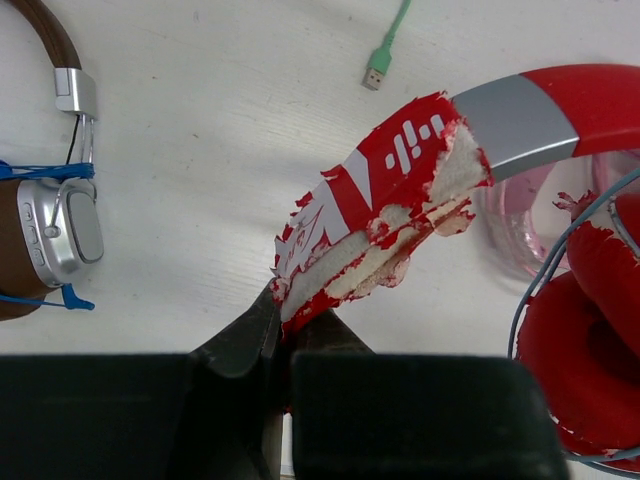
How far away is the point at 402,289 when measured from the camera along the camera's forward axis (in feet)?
1.153

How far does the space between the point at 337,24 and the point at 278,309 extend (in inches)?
10.36

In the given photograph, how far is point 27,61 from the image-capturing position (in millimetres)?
257

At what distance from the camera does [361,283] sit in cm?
8.7

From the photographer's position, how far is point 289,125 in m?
0.302

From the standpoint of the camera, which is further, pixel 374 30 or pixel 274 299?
pixel 374 30

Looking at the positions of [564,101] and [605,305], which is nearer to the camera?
[564,101]

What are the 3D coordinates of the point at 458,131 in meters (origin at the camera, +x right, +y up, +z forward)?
(0.025, 0.019, 0.067)

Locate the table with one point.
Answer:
(200, 130)

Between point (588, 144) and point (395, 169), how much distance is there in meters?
0.032

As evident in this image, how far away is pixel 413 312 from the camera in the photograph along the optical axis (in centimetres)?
35.9

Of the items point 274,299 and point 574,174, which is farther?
point 574,174

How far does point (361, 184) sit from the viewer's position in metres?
0.079

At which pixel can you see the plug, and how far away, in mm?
[377,72], 304 mm

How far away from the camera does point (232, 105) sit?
11.45 inches

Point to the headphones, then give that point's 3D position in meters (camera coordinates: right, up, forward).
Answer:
(598,95), at (0.049, 0.025, 0.067)

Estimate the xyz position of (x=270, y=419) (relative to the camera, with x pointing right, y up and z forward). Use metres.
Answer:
(-0.009, -0.038, 0.085)

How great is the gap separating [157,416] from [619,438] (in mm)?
157

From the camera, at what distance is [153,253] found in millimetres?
300
